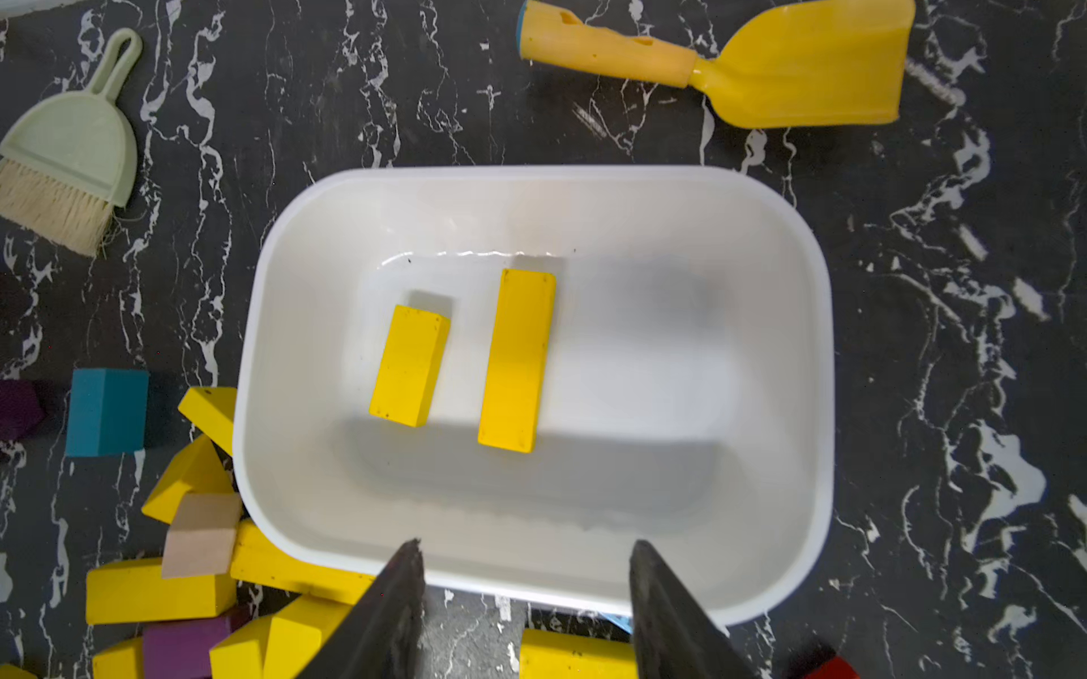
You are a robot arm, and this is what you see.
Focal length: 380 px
* **length estimate for the white tray (cm):** 25
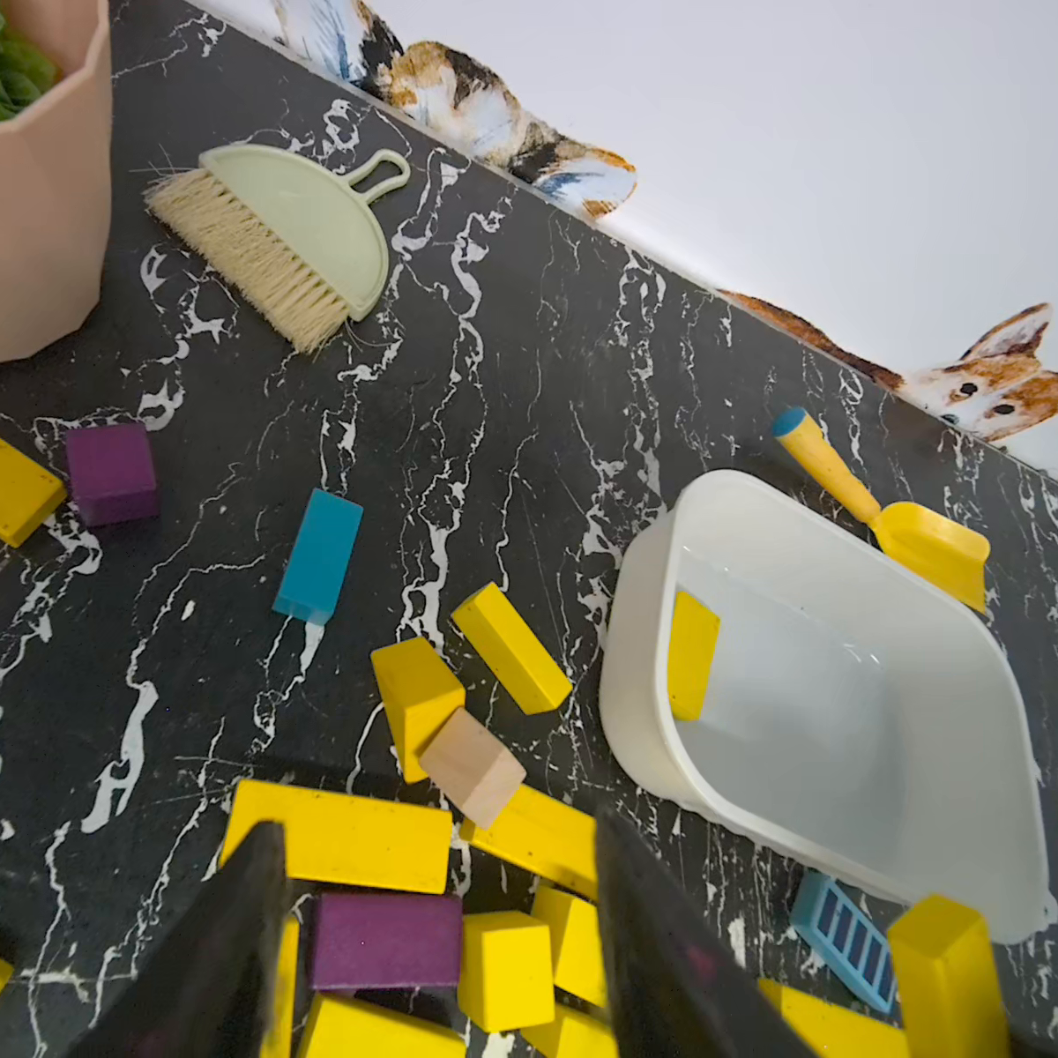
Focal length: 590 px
* **length estimate for the purple block (cm):** 6
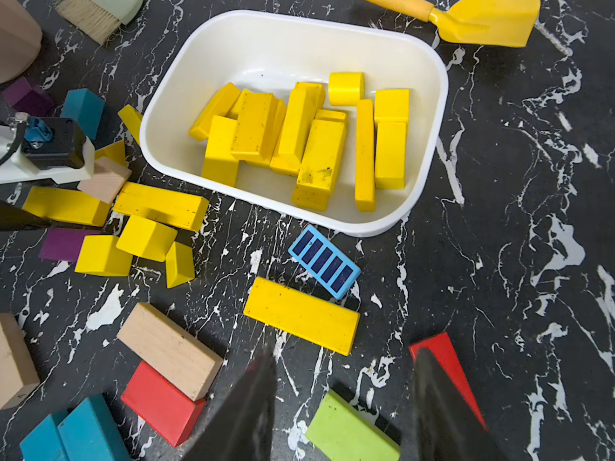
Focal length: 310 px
* **length estimate for the lone yellow plank (cm):** 9
